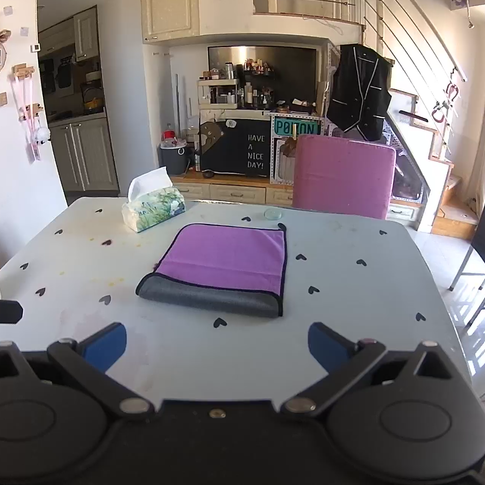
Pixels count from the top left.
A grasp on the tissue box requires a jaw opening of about nine centimetres.
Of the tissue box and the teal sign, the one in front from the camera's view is the tissue box.
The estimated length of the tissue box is nineteen centimetres.
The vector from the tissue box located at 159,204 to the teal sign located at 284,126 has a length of one hundred fifty-eight centimetres.
